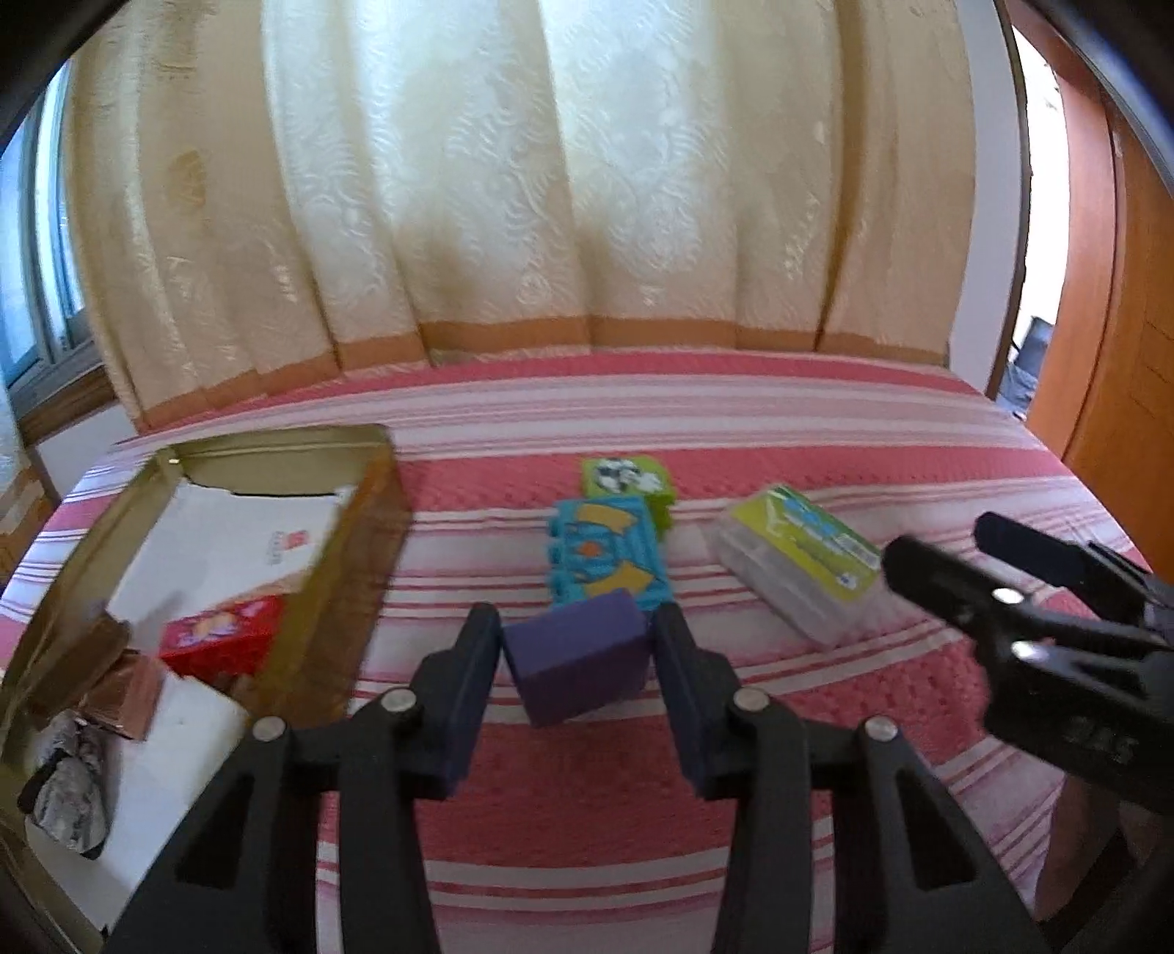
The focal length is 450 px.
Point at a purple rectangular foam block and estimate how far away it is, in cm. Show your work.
Location: (580, 657)
Opposite edges: (514, 679), (648, 633)
Size in pixels = sqrt((648 - 514)^2 + (679 - 633)^2) = 142 px
Real size: about 3.6 cm
Depth = focal length * real size / size in pixels = 450 * 3.6 / 142 = 11.4 cm
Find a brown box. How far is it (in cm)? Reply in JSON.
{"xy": [312, 667], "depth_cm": 12.4}
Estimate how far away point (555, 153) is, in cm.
28.6
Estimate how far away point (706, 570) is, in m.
0.201
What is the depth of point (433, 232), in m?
0.337
